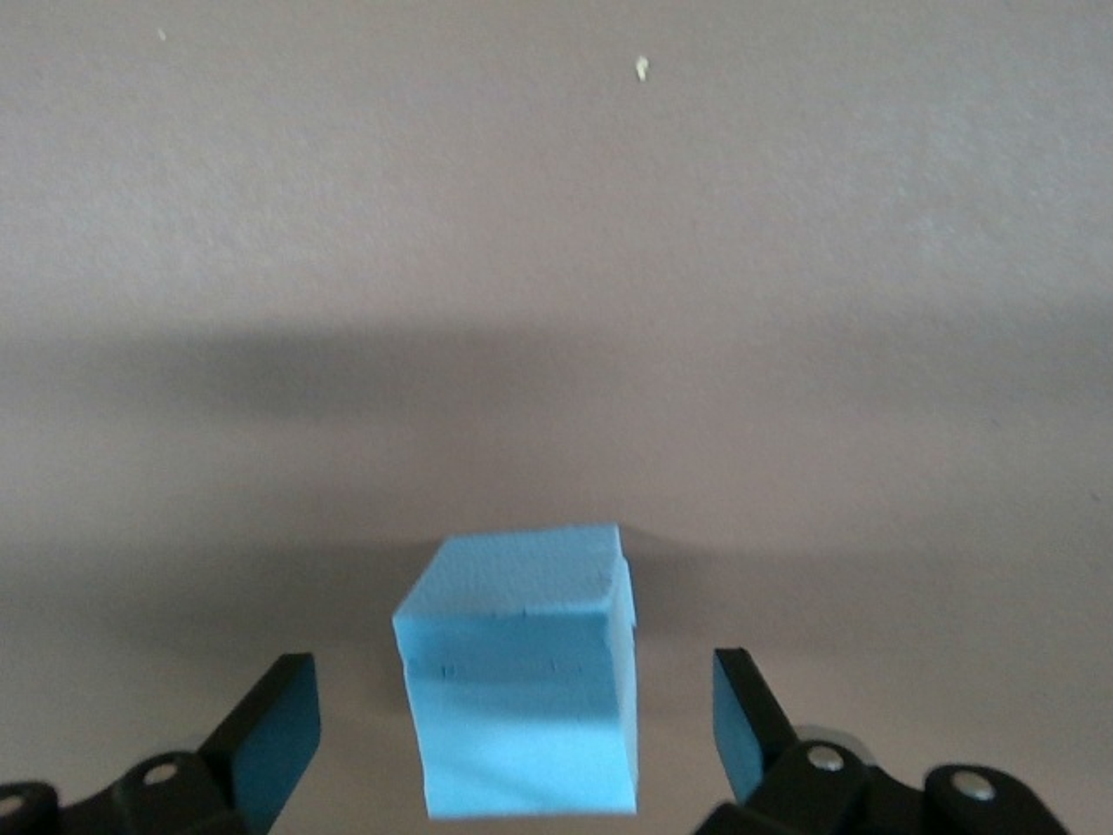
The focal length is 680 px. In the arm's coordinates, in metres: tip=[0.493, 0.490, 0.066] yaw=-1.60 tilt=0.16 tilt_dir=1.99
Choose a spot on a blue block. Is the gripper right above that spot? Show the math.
Blue block: pixel (524, 668)
Where the gripper would land: (516, 665)
Offset right in the image ≈ 0.003 m
Offset up in the image ≈ 0.001 m
Image right, in the arm's axes = (cos(yaw), sin(yaw)) = (cos(-1.60), sin(-1.60)) = (-0.029, -1.000)
Image up, in the arm's axes = (-sin(yaw), cos(yaw)) = (1.000, -0.029)
Move = offset right × image right + offset up × image up = 0.003 × (-0.029, -1.000) + 0.001 × (1.000, -0.029) = (0.001, -0.003) m
Goal = tip + move = (0.493, 0.490) + (0.001, -0.003) = (0.494, 0.487) m
Length of the move = √(0.001² + (-0.003)²) = 0.003 m
Lined up (within 0.02 m)? 0.003 < 0.02, so yes
